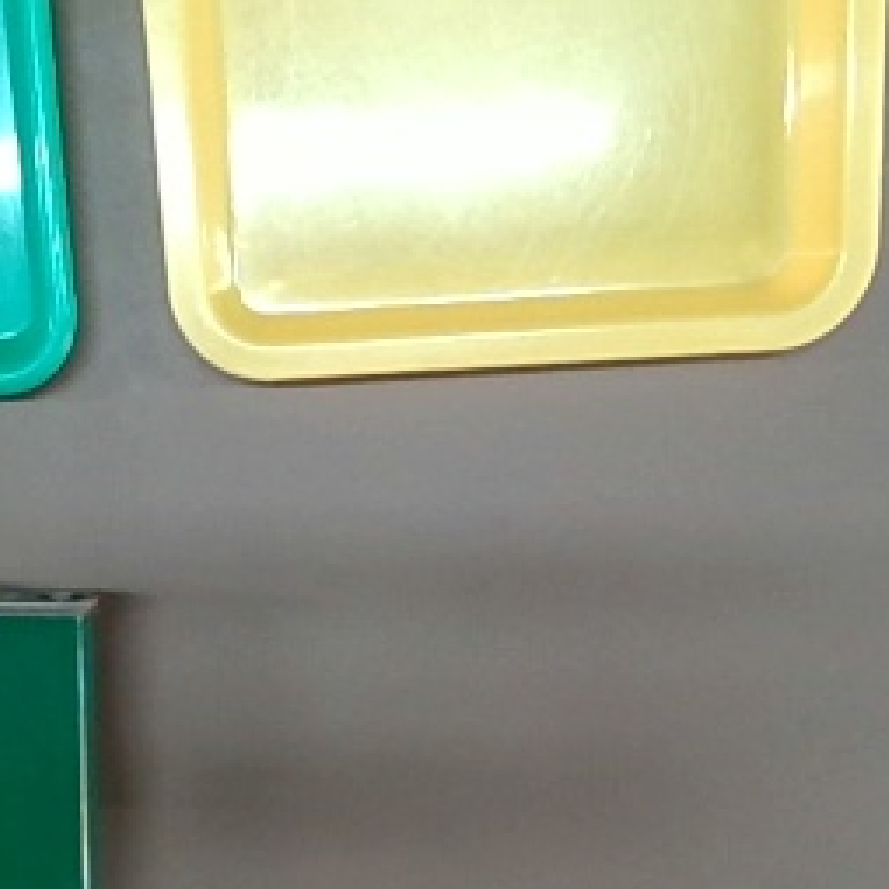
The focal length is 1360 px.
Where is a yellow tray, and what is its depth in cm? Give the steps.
Position in the image: (519, 71)
Edge pixels: (155, 91), (880, 91)
Apparent size = 880 − 155 = 725 px
True size ≈ 26.6 cm
Depth = focal length × true size ÷ apparent size = 1360 × 26.6 ÷ 725 = 49.9 cm
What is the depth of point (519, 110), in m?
0.516
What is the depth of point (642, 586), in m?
0.555
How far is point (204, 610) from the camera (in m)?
0.563
